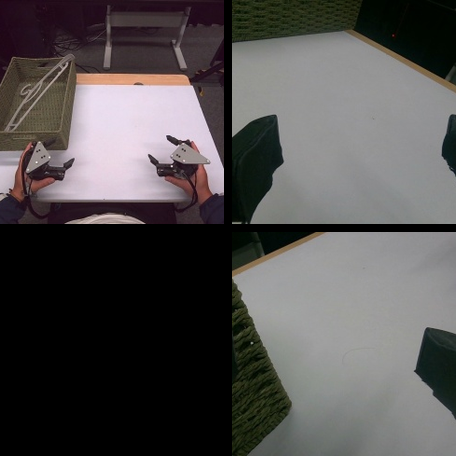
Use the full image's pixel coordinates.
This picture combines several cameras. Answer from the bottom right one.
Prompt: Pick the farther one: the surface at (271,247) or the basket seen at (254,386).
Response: the surface at (271,247)

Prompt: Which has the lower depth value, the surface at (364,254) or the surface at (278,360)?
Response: the surface at (278,360)

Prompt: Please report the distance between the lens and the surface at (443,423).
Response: 14.9 centimetres

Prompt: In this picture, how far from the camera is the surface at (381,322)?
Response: 23.6 centimetres

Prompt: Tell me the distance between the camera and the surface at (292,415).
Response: 15.7 centimetres

